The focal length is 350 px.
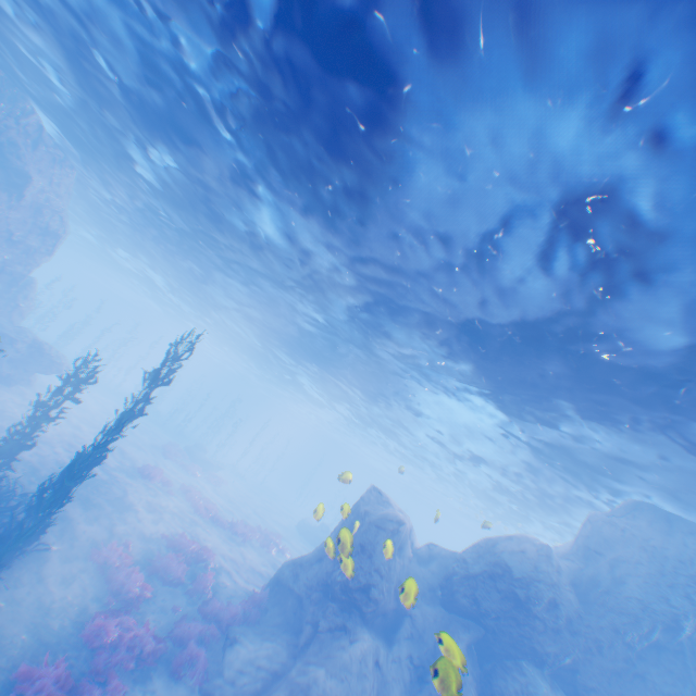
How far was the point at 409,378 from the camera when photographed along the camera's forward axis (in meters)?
19.3

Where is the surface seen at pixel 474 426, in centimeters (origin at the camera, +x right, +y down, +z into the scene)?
(717, 446, 1969)

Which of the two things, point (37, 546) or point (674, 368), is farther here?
point (37, 546)

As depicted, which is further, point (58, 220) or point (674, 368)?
point (58, 220)

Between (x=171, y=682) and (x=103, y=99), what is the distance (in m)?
20.1

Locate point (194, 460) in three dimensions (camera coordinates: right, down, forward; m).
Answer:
(-15.03, 11.00, 34.00)

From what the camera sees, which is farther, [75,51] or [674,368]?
[75,51]

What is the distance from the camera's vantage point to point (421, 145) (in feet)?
24.4

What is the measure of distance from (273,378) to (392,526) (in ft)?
126

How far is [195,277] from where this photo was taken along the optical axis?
27.5 m

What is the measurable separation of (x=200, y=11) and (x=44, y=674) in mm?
15918

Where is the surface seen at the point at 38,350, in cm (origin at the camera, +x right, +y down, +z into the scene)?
(-1953, 17, 2197)

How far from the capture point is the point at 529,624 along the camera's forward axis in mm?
11930

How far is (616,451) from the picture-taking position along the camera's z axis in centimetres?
1329

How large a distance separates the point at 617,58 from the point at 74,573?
19095 millimetres

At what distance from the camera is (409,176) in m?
8.28

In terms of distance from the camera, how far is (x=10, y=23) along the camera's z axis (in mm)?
12516

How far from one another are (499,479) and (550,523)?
7231mm

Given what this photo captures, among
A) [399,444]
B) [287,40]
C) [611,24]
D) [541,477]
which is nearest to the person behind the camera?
[611,24]

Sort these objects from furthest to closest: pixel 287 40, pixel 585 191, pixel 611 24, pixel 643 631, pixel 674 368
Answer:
pixel 643 631 > pixel 674 368 > pixel 287 40 > pixel 585 191 > pixel 611 24

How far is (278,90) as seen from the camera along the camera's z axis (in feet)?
27.4

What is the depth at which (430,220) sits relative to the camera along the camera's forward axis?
9023 mm

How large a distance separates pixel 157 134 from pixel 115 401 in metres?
33.8
